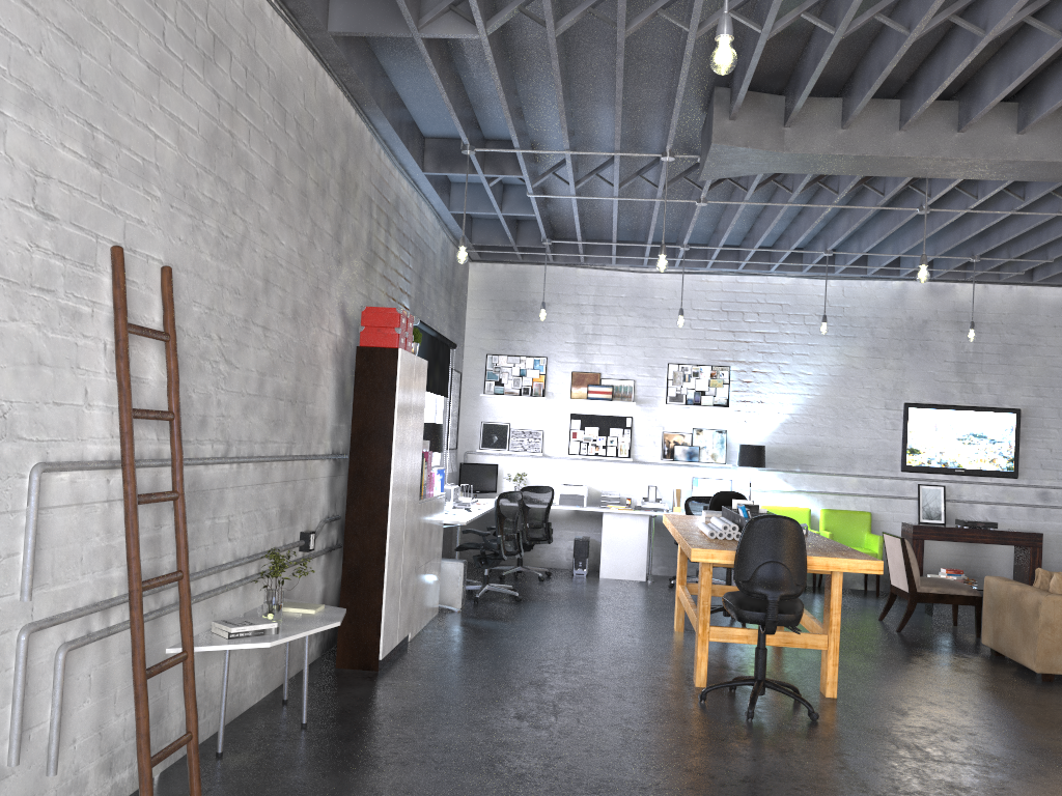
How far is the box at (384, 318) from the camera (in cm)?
597.9
